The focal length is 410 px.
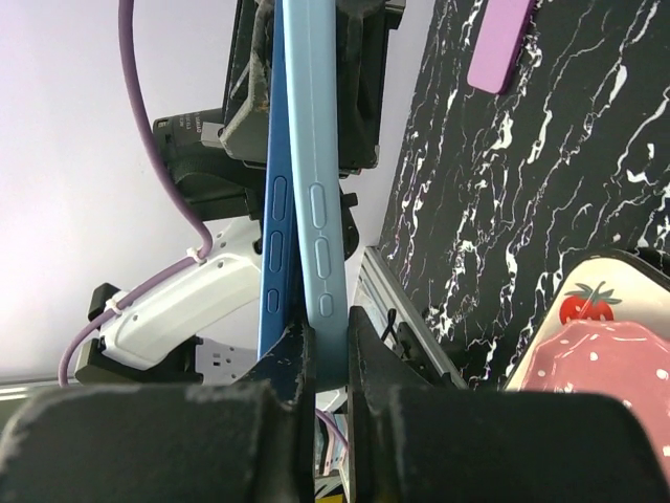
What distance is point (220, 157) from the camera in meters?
0.244

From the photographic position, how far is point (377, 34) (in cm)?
17.2

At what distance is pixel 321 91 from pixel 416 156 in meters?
0.575

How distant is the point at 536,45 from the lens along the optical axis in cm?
39.8

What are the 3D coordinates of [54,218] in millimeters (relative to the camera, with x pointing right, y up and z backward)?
(-456, 60, -651)

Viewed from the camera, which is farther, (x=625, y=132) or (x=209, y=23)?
(x=209, y=23)

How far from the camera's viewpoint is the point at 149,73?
0.574 metres

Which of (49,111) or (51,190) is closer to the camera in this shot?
(49,111)

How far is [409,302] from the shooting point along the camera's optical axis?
68.2cm

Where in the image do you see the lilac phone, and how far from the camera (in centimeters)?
(500, 47), 43.8 centimeters

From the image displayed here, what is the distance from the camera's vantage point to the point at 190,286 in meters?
0.330

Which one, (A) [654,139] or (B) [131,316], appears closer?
(A) [654,139]

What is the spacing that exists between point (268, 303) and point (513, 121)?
39.6 cm

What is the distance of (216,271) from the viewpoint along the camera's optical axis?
1.057 feet

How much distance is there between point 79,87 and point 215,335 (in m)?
0.496

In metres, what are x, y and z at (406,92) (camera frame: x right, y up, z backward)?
(0.107, 0.259, -0.648)

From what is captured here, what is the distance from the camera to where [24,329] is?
74.4 centimetres

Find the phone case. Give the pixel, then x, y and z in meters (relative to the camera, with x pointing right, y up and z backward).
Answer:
(314, 178), at (-0.006, 0.020, -0.109)

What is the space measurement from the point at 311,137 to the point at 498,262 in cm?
40.9
